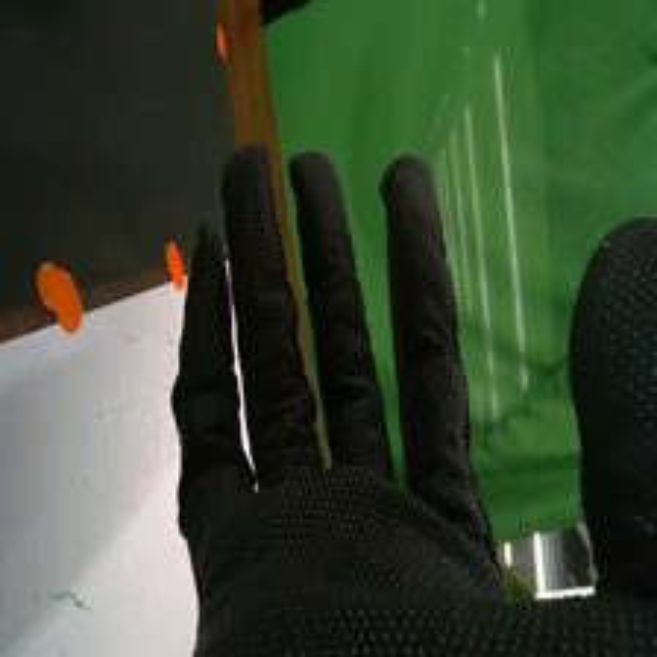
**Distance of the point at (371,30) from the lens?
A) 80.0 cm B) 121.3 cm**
B

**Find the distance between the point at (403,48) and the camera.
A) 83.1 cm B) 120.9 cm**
B

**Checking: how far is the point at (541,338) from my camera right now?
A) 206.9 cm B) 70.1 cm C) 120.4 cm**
C

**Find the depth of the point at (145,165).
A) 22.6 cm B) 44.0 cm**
A

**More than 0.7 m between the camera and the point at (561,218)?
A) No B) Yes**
B

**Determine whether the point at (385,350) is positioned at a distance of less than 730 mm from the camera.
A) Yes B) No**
B

